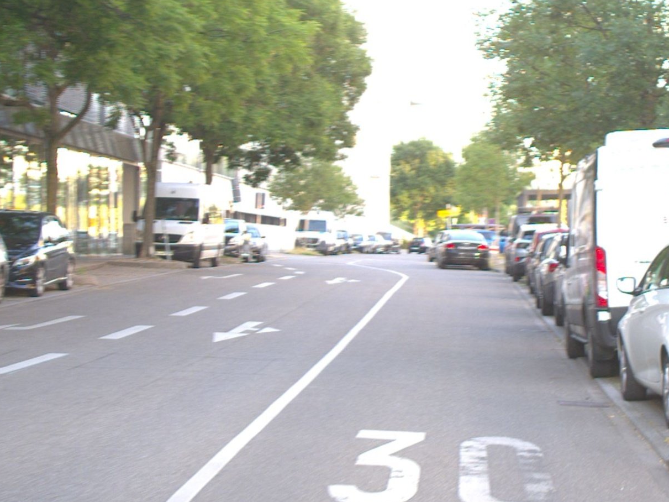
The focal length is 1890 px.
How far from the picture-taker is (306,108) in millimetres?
52712

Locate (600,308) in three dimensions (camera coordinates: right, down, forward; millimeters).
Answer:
(2958, 636, 21143)

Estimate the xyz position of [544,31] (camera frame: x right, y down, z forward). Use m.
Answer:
(2.82, -2.93, 25.57)

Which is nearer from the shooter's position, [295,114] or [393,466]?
[393,466]

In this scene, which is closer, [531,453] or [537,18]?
[531,453]

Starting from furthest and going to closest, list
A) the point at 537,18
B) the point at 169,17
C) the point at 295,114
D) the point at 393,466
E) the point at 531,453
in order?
the point at 295,114 → the point at 169,17 → the point at 537,18 → the point at 531,453 → the point at 393,466

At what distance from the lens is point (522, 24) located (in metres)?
25.4

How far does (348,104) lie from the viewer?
6392 centimetres

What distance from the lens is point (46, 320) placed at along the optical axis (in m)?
29.6

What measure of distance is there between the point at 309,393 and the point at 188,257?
3683cm

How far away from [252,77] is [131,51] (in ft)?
41.2

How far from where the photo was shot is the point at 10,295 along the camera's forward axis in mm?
31519

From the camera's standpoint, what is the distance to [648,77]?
79.0 feet

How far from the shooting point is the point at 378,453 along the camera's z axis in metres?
13.7

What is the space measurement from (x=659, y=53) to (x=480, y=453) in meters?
11.1

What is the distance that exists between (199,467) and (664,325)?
516 centimetres

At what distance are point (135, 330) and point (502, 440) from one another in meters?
13.4

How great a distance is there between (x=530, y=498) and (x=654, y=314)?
18.4 ft

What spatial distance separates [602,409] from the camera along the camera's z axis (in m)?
17.9

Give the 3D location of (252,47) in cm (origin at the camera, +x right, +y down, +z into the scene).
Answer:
(-170, -415, 3887)

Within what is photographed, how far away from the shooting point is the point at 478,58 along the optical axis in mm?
27809

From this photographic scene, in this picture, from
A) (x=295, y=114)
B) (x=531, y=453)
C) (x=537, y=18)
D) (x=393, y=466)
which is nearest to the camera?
(x=393, y=466)
